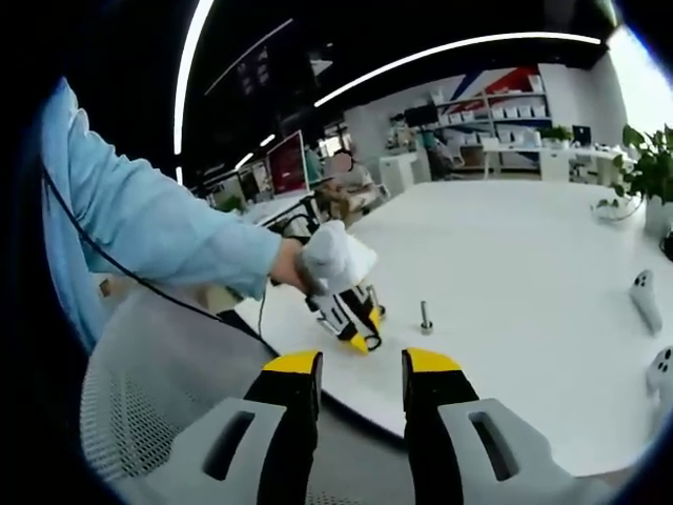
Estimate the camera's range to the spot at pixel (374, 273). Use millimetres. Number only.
535
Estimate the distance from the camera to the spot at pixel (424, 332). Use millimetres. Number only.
325
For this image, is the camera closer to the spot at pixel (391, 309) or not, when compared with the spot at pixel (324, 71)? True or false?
True
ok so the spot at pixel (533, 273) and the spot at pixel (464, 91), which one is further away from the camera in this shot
spot at pixel (464, 91)
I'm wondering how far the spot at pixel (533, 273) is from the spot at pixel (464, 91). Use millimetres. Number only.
6214
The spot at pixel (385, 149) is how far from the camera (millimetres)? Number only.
5493
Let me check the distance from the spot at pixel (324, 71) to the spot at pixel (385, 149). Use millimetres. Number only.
2772
